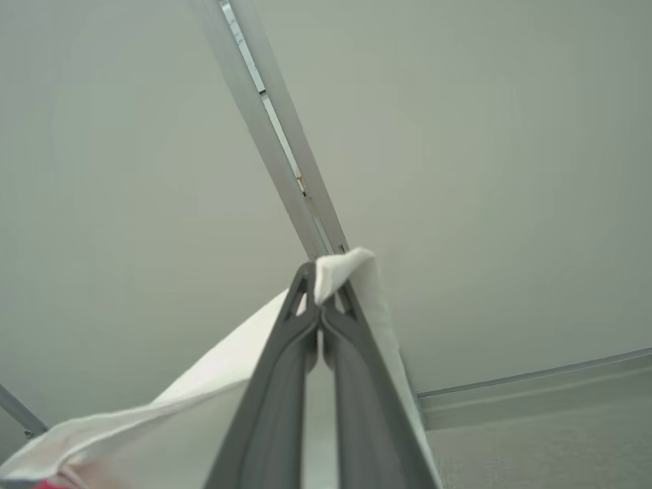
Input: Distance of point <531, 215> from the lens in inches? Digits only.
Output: 19.3
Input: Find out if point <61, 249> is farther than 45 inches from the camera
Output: no
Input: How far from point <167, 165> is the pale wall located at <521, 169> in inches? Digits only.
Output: 19.5
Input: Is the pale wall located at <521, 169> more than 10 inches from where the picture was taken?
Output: yes
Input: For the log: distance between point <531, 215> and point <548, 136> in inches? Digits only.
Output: 4.3
